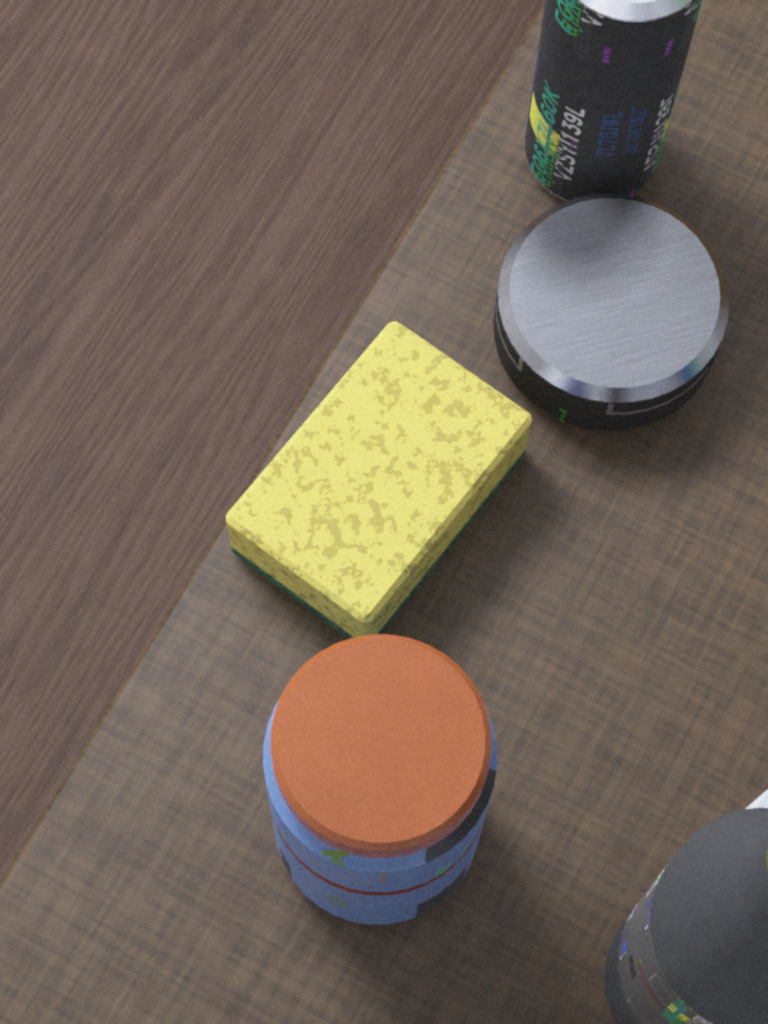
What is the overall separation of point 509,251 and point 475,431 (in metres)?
0.07

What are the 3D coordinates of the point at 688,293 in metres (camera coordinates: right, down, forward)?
(0.111, -0.080, 0.747)

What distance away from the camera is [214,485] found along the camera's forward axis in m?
1.44

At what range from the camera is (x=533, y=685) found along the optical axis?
73.1 centimetres

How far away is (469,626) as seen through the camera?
2.422 ft

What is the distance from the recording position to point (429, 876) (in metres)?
0.63

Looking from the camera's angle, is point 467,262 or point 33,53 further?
point 33,53

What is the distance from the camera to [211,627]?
73.7 cm

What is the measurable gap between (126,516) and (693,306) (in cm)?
75.4

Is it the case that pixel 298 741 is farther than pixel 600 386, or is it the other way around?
pixel 600 386

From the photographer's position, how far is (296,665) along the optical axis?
0.73 metres

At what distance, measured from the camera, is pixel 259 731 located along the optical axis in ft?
2.37

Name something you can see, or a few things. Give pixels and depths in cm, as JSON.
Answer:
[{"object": "can", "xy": [609, 312], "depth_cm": 74.4}]

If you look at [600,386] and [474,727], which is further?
[600,386]

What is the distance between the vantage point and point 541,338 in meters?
0.74

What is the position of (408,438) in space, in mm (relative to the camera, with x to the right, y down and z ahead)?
(9, -26, 726)

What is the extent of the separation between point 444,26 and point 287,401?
33.6cm

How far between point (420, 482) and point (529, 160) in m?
0.15
